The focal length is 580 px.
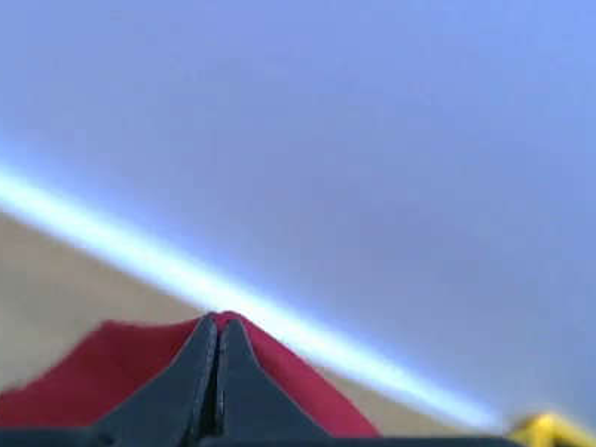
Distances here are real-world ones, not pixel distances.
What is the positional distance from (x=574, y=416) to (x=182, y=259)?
21.97 inches

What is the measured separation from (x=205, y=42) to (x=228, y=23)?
0.079 ft

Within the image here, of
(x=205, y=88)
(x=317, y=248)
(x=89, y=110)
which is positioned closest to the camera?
(x=205, y=88)

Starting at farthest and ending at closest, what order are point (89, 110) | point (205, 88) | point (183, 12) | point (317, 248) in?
1. point (317, 248)
2. point (89, 110)
3. point (205, 88)
4. point (183, 12)

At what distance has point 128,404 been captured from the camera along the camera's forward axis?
0.085m

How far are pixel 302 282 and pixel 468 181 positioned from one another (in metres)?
0.225

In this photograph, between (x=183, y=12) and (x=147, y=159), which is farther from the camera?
(x=147, y=159)

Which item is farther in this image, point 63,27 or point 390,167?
point 390,167

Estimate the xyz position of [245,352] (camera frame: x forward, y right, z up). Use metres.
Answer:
(0.112, -0.010, -0.025)

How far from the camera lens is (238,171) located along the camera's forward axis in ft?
1.684

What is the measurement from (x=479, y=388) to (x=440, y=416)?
0.062 m

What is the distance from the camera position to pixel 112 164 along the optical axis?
0.531 metres

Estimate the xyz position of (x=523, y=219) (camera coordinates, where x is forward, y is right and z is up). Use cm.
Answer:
(50.7, 18.9, 0.3)

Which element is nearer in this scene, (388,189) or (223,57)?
(223,57)

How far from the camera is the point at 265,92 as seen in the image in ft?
1.454

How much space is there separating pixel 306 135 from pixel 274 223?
118 mm

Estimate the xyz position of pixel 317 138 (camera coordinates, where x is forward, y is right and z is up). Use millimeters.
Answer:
(471, 14, 67)

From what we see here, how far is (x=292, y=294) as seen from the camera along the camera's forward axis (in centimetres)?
65.6

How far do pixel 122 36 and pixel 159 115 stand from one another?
0.243 ft

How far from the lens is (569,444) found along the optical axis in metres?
0.796

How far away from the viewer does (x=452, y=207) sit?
1.669 ft

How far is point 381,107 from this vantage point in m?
0.438

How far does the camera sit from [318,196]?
524 millimetres
